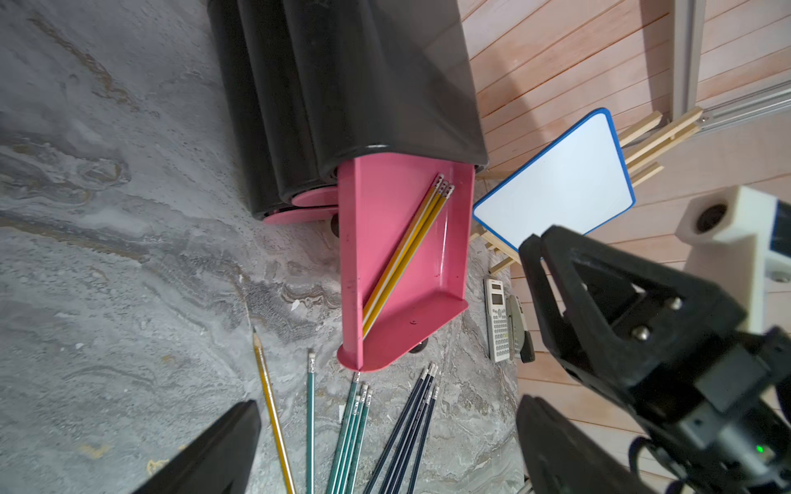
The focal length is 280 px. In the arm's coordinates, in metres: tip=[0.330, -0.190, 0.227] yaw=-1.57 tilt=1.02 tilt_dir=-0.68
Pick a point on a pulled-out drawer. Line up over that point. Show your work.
Pulled-out drawer: pixel (372, 213)
Where the gripper would land: (211, 364)
Gap right in the image ≈ 0.072 m
Gap up in the image ≈ 0.115 m
Image right, in the arm's axes = (cos(yaw), sin(yaw)) = (cos(-1.57), sin(-1.57)) = (0.001, -1.000)
Image up, in the arm's axes = (-sin(yaw), cos(yaw)) = (1.000, 0.001)
Move = gap right × image right + gap up × image up = 0.072 × (0.001, -1.000) + 0.115 × (1.000, 0.001) = (0.115, -0.072) m
Target = tip + move = (0.330, -0.190) + (0.115, -0.072) = (0.445, -0.262) m
Length of the move = √(0.115² + (-0.072)²) = 0.136 m
Lined up before the move (within 0.02 m)? 0.136 ≥ 0.02, so no
